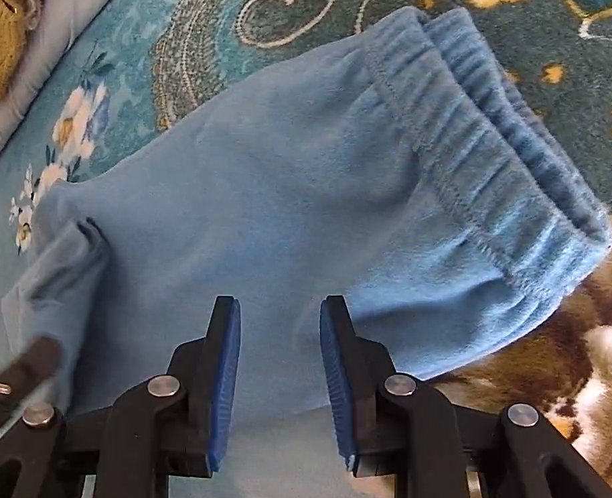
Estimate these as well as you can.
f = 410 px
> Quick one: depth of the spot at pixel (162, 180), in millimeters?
It's roughly 182 mm from the lens.
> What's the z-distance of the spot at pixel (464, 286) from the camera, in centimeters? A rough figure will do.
About 11 cm from the camera.
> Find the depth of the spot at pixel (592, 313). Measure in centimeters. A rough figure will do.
It's about 12 cm away.
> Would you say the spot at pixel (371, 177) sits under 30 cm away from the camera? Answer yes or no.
Yes
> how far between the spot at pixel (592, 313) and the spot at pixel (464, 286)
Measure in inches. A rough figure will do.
Roughly 2 in in a straight line.
